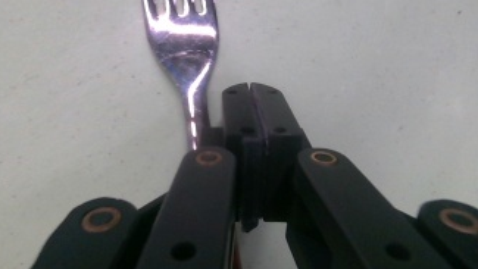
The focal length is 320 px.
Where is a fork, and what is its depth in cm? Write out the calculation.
Location: (181, 30)
Edges: (157, 58), (217, 50)
Apparent size = sqrt((217 - 157)^2 + (58 - 50)^2) = 61 px
Real size ≈ 2.0 cm
Distance from the camera = focal length * real size / apparent size = 320 * 2.0 / 61 = 10.5 cm
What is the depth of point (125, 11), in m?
0.105
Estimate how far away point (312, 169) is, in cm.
7.6
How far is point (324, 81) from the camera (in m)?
0.115
